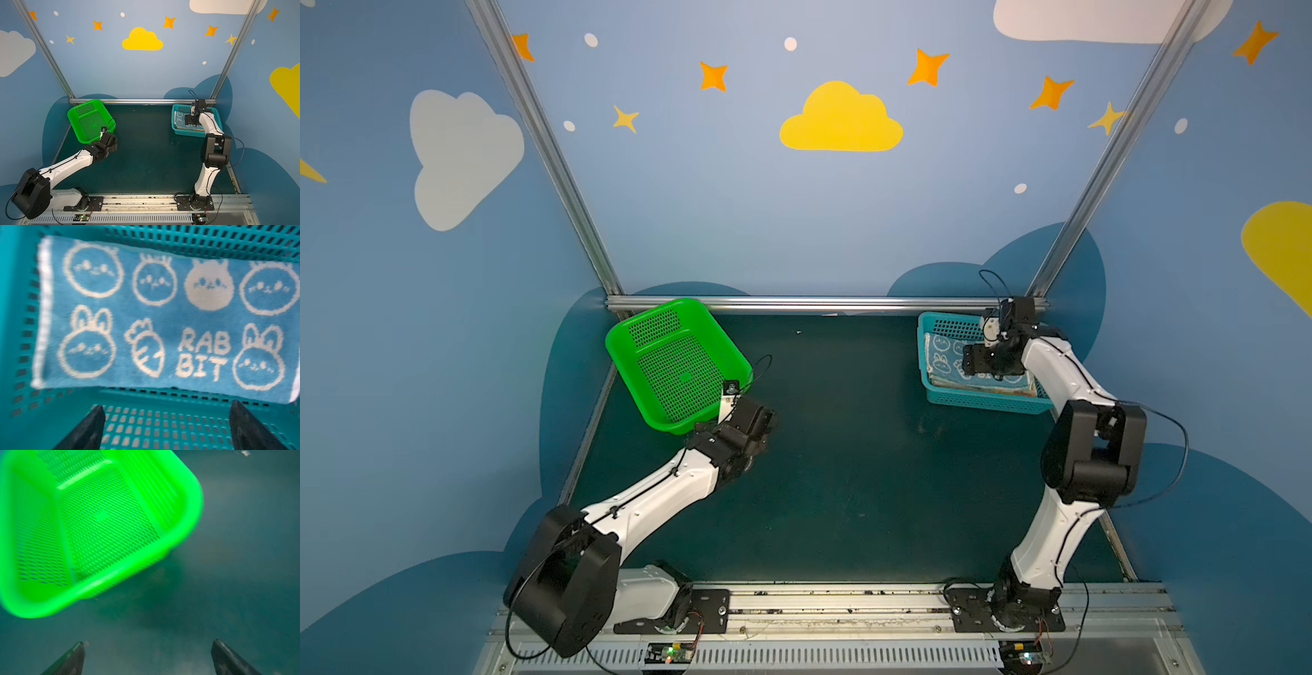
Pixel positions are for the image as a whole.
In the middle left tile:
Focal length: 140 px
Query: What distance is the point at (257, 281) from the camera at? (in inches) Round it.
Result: Looks like 5in.
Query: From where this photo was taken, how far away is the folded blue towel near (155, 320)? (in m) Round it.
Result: Somewhere near 0.15m.
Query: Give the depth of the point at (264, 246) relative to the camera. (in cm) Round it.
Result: I'd say 15cm.
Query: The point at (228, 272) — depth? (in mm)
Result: About 141mm.
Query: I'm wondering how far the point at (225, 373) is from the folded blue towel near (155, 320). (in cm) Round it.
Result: My estimate is 9cm.
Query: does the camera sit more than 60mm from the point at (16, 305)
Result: Yes.
